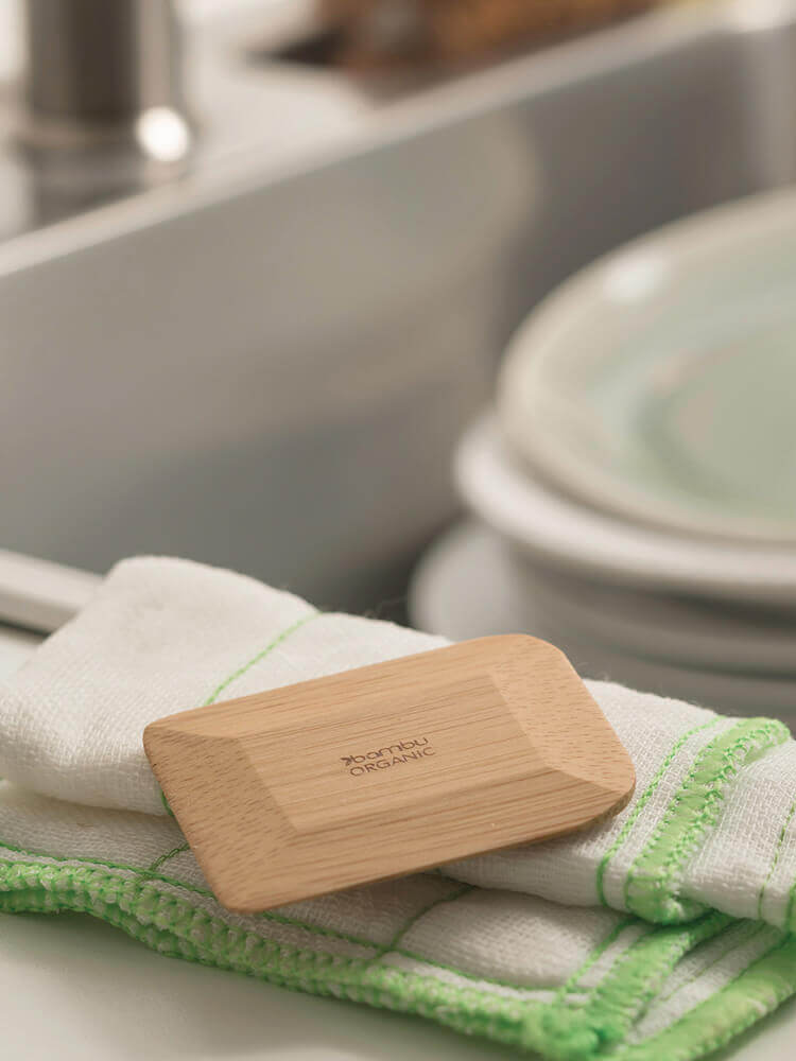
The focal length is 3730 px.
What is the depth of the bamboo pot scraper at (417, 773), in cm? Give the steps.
Endpoints: (179, 829), (609, 720)
Real size ≈ 8.3 cm
Size in pixels = √((609 − 179)² + (829 − 720)²) = 444 px
Depth = focal length × real size ÷ size in pixels = 3730 × 8.3 ÷ 444 = 69.7 cm
